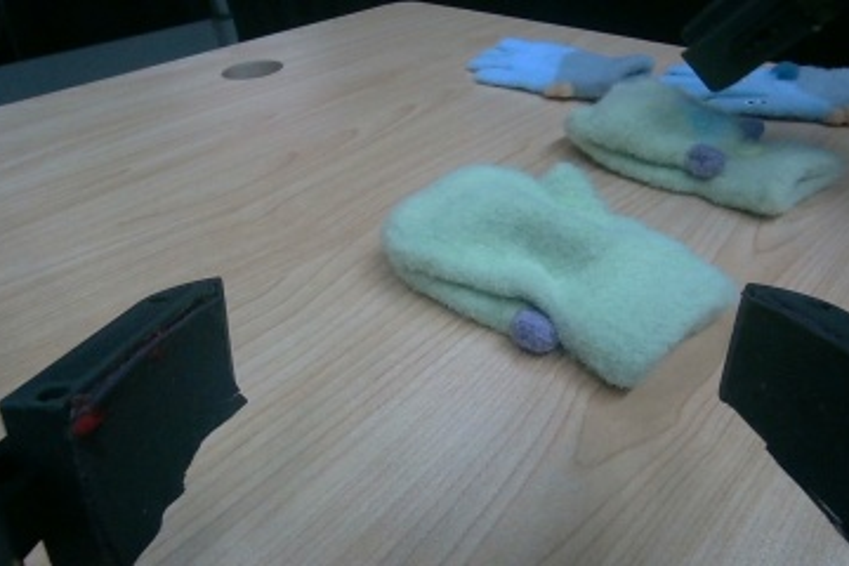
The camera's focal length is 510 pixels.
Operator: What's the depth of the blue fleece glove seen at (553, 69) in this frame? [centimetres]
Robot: Seen from the camera, the blue fleece glove seen at (553, 69) lies at a depth of 35.0 cm.
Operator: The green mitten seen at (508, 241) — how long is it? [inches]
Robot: Along its longest axis, the green mitten seen at (508, 241) measures 4.1 in.
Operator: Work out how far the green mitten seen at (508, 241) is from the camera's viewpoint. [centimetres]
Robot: The camera is separated from the green mitten seen at (508, 241) by 17.9 cm.
